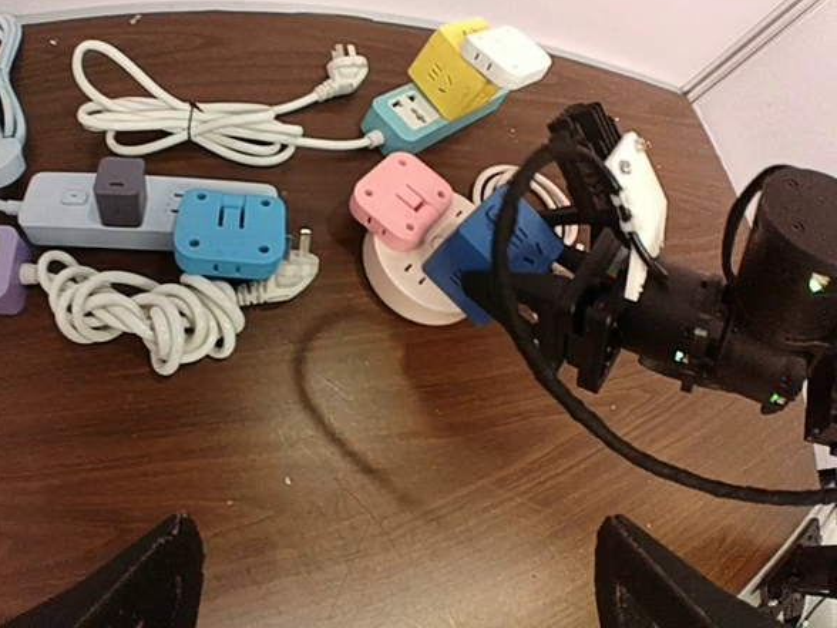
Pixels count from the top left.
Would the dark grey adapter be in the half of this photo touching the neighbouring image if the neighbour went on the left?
yes
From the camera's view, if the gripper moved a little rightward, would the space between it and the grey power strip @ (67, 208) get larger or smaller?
larger
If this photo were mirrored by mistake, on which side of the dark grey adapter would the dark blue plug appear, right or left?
left
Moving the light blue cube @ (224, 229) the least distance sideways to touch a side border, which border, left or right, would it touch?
left
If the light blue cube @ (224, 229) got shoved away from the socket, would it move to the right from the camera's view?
no
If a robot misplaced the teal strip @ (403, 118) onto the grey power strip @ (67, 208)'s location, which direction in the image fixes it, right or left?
right
